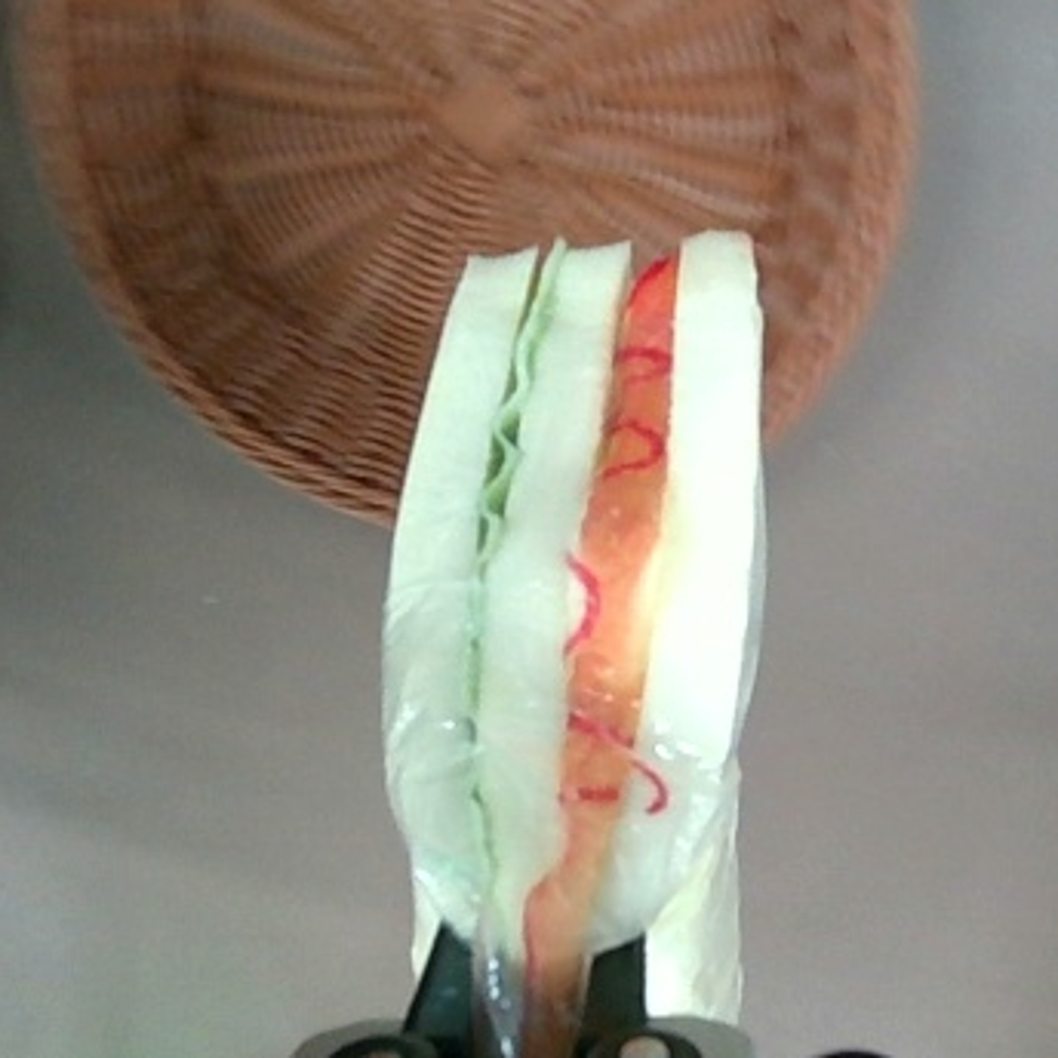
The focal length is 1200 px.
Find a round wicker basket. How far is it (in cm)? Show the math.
Location: (349, 47)
Edges: (41, 159), (911, 159)
Apparent size = 911 - 41 = 870 px
True size ~ 29.2 cm
Distance = focal length * true size / apparent size = 1200 * 29.2 / 870 = 40.3 cm
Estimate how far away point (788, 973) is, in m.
0.603
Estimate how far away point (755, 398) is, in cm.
15.8
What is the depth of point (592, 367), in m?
0.163
